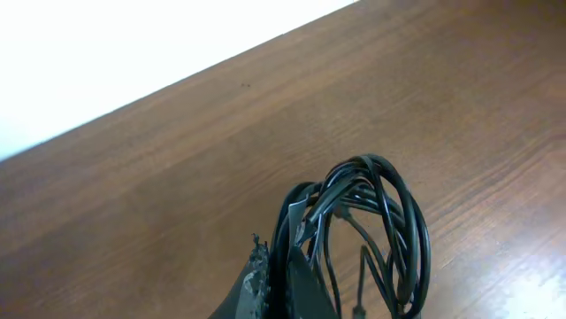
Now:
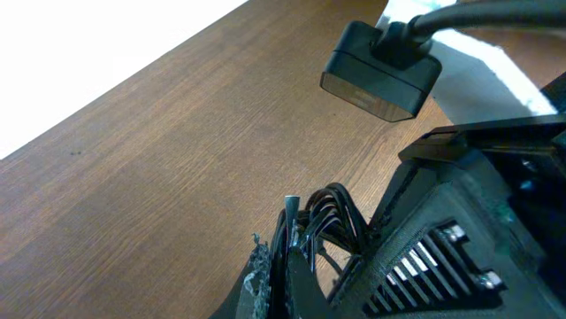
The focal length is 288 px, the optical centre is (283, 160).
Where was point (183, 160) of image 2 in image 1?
[339, 114]
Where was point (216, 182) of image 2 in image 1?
[368, 141]
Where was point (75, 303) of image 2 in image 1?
[239, 206]
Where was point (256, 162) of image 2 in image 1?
[410, 134]
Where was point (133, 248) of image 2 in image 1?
[289, 178]
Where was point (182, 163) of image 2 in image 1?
[338, 116]
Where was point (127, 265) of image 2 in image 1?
[283, 190]
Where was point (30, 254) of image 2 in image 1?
[207, 157]
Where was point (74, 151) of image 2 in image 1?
[246, 82]
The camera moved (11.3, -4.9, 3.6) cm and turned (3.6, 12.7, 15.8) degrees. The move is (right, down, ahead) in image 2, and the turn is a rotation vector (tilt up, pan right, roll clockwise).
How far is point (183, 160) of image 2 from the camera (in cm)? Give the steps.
In image 1: (339, 114)
Lens distortion: small
With the camera's turn undone = (339, 114) rotated by (-3.6, -12.7, -15.8) degrees = (263, 128)
Parallax in x = 263 - 183 = 80 px
Pixels from centre = 263 - 283 = -20 px
Depth = (focal length × move right - pixels from centre × move ahead) / parallax = (288 × 11.3 - (-20) × 3.6) / 80 = (3254.4 - (-72)) / 80 = 3326.4 / 80 = 41.6 cm
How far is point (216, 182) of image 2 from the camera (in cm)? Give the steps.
In image 1: (368, 141)
Lens distortion: small
With the camera's turn undone = (368, 141) rotated by (-3.6, -12.7, -15.8) degrees = (297, 146)
Parallax in x = 297 - 216 = 81 px
Pixels from centre = 297 - 283 = 14 px
Depth = (focal length × move right - pixels from centre × move ahead) / parallax = (288 × 11.3 - 14 × 3.6) / 81 = (3254.4 - 50.4) / 81 = 3204 / 81 = 39.6 cm
